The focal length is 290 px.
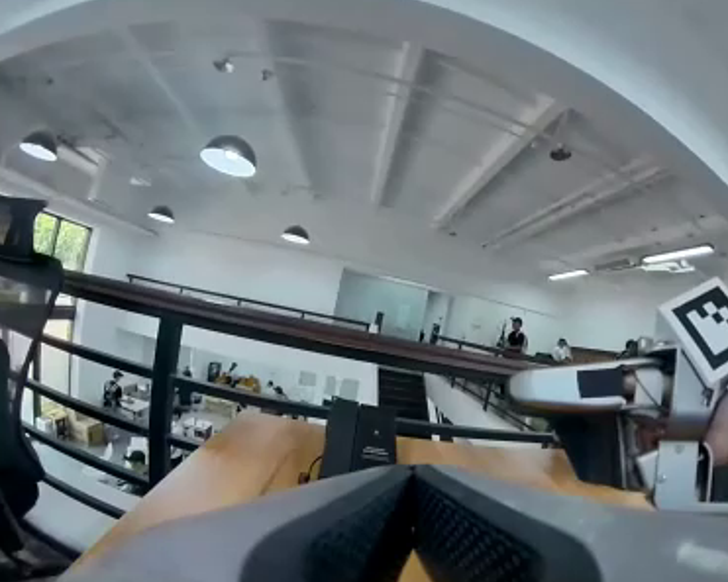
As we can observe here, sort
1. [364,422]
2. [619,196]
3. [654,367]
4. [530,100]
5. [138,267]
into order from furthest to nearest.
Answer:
1. [138,267]
2. [619,196]
3. [530,100]
4. [364,422]
5. [654,367]

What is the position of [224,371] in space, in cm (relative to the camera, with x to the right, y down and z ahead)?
(-311.2, 173.1, 617.0)

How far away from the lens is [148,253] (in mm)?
6154

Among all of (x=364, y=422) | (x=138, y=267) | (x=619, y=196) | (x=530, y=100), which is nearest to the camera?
(x=364, y=422)

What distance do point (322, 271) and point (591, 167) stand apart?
5.227 metres

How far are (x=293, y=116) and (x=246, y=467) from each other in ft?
14.854

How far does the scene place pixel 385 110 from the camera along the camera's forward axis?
3558mm

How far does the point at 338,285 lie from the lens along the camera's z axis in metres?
6.368

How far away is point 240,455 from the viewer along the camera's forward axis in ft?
1.537

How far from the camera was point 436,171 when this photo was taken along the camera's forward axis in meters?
4.717

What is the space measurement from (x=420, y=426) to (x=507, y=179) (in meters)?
4.462

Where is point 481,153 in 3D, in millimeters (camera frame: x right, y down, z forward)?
(1654, -2023, 3889)

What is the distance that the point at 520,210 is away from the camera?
15.849ft

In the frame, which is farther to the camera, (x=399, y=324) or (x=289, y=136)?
(x=399, y=324)

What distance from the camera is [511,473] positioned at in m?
0.550

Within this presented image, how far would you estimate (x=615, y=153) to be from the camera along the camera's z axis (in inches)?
104.75

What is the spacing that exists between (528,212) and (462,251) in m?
1.749

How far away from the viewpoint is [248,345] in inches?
243.20

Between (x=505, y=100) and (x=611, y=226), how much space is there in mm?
2973

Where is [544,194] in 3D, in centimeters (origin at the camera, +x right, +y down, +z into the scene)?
(284.9, -160.6, 414.0)

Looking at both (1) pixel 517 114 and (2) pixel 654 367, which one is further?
(1) pixel 517 114

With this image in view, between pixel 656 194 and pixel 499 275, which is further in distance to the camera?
pixel 499 275

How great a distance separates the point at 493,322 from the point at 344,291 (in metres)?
3.315
